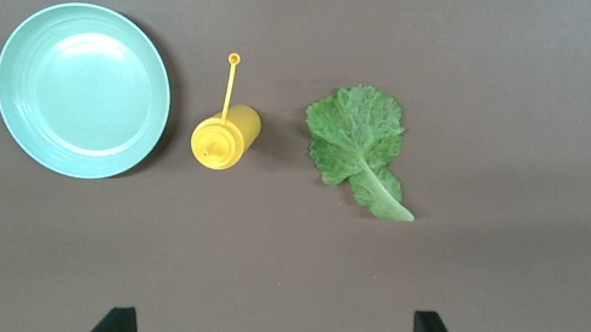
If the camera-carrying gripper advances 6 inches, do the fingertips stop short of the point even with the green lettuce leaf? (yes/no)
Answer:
yes
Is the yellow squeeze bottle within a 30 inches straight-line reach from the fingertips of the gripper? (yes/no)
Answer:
yes
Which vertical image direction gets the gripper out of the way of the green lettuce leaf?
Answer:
down
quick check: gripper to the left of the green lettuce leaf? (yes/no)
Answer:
yes
